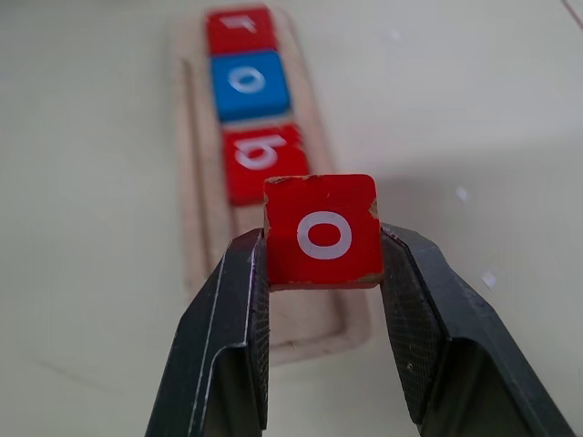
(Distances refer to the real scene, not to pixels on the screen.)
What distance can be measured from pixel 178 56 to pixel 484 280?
16.2cm

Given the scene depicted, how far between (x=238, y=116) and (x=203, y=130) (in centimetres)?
1.6

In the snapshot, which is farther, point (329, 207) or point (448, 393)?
point (329, 207)

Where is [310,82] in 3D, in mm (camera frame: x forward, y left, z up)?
(171, -11, 65)

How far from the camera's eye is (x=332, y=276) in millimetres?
92

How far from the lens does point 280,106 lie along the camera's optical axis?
0.156 meters

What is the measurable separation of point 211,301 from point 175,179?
0.087 m

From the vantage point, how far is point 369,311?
4.88 inches

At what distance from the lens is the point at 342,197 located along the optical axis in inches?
3.91

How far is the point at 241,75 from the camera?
162mm

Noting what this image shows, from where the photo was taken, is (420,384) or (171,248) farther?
(171,248)

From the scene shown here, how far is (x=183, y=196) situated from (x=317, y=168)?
55 mm

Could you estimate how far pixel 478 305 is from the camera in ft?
0.206

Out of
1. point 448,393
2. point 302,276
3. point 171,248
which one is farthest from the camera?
point 171,248

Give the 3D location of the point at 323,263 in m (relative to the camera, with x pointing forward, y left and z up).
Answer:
(0.093, -0.010, -0.012)

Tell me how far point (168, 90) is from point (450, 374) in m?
0.155

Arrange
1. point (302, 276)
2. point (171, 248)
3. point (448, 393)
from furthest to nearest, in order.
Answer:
point (171, 248), point (302, 276), point (448, 393)

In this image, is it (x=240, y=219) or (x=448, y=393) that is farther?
(x=240, y=219)

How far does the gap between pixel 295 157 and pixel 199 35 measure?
87 mm

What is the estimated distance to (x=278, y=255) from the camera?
0.095 meters

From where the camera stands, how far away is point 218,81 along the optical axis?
6.32 inches

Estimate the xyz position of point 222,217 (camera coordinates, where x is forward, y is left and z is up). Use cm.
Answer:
(13.8, 2.5, 0.0)

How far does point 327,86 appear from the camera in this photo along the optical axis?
0.170 m
